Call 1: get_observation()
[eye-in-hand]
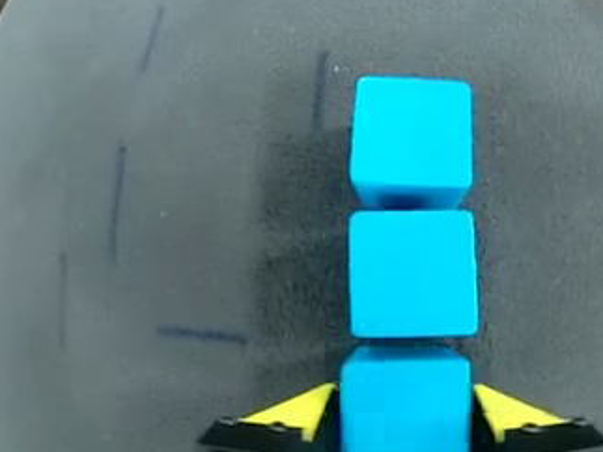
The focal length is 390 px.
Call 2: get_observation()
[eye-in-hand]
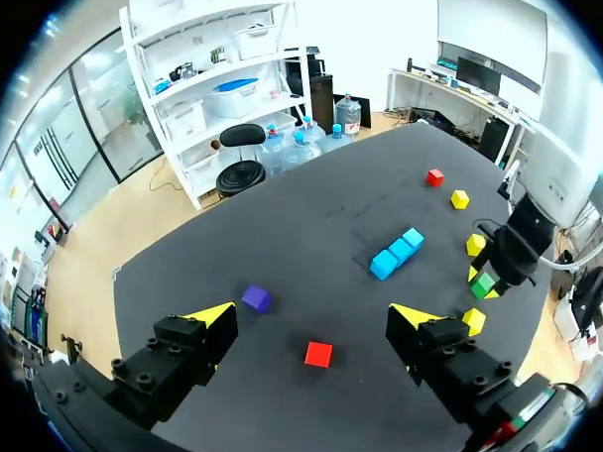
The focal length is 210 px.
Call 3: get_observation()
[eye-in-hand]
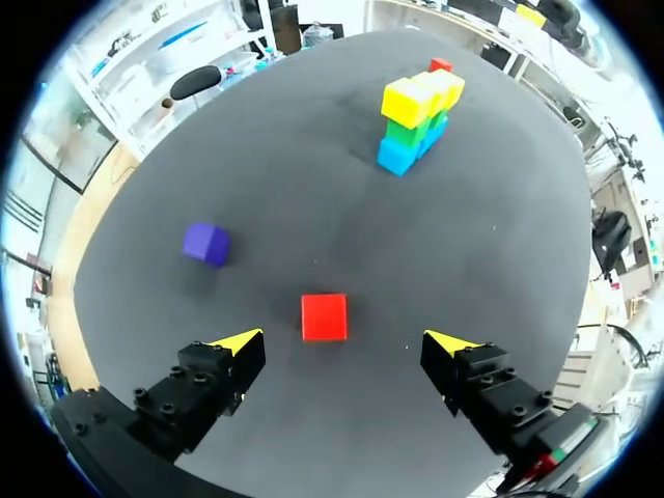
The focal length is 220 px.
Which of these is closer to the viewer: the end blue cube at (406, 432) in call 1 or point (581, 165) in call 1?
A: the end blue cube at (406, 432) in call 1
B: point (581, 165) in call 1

A

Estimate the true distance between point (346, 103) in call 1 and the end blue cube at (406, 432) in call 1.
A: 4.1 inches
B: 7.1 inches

A

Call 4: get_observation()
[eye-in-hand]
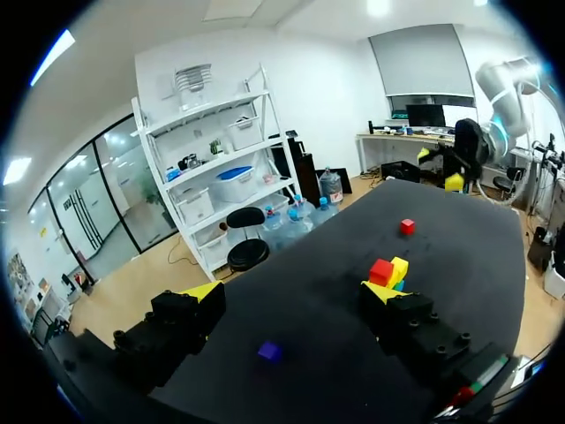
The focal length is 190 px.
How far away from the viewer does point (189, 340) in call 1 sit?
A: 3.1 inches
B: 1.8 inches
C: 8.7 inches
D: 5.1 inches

D

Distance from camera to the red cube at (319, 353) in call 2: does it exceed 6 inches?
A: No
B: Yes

B

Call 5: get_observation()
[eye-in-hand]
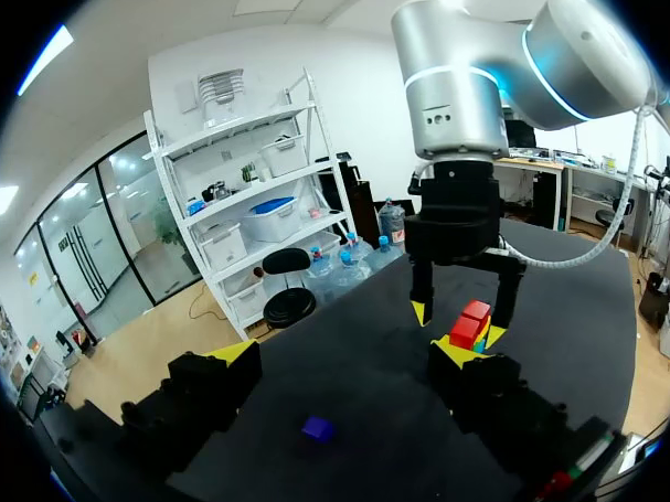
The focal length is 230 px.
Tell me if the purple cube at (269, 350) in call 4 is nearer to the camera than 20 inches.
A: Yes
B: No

A

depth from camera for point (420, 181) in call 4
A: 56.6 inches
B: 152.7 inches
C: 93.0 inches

C

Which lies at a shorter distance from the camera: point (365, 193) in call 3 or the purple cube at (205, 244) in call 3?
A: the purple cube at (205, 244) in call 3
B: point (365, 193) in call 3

A

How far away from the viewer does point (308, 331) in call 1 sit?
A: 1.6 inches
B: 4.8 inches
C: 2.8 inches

B

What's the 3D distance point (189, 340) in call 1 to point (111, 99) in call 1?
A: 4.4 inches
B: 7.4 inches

A

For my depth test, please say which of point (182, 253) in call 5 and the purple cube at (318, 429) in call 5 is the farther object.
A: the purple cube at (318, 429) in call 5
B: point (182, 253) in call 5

B

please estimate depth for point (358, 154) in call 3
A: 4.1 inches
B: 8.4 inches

B

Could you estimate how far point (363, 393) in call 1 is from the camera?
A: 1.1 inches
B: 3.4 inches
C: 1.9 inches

B

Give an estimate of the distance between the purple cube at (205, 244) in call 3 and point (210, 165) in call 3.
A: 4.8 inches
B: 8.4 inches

A

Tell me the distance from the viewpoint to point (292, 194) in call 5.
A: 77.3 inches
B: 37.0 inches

A

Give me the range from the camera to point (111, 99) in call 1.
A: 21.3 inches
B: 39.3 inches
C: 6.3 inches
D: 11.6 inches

C

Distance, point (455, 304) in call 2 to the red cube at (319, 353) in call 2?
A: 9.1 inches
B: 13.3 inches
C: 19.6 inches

A

